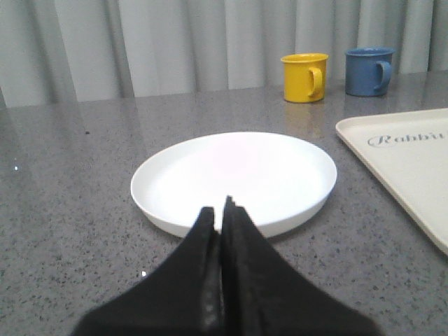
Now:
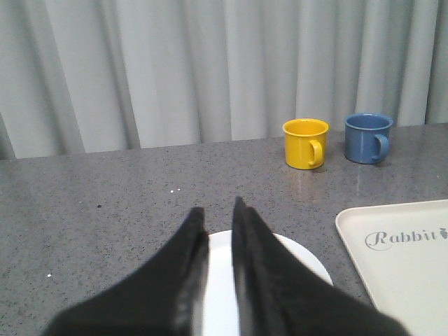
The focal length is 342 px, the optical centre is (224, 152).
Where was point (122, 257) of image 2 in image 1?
[108, 165]
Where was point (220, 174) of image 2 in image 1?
[215, 110]
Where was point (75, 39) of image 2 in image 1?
out of view
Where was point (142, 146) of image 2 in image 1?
[136, 95]
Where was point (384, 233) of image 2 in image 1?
[388, 136]
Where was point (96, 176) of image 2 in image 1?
[88, 117]
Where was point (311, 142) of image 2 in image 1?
[310, 69]
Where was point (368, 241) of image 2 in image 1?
[371, 142]
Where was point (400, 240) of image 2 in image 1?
[405, 140]
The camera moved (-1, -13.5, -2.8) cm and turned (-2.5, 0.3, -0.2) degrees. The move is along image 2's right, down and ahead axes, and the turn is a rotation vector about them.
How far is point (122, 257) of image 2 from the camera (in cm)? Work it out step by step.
Match in image 1: (108, 165)
Lens distortion: small
Corrected for the turn = (108, 165) rotated by (2.5, -0.3, 0.2) degrees = (106, 150)
Shift in y = 150 - 257 = -107 px
Pixels from centre = 150 - 152 = -2 px
Depth = (focal length × move down - pixels from centre × move ahead) / shift = (342 × (-13.5) - (-2) × (-2.8)) / (-107) = (-4617 - 5.6) / (-107) = -4622.6 / (-107) = 43.2 cm
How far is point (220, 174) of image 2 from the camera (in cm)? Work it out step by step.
Match in image 1: (215, 110)
Lens distortion: small
Corrected for the turn = (215, 110) rotated by (2.5, -0.3, 0.2) degrees = (213, 95)
Shift in y = 95 - 174 = -79 px
Pixels from centre = 95 - 152 = -57 px
Depth = (focal length × move down - pixels from centre × move ahead) / shift = (342 × (-13.5) - (-57) × (-2.8)) / (-79) = (-4617 - 159.6) / (-79) = -4776.6 / (-79) = 60.5 cm
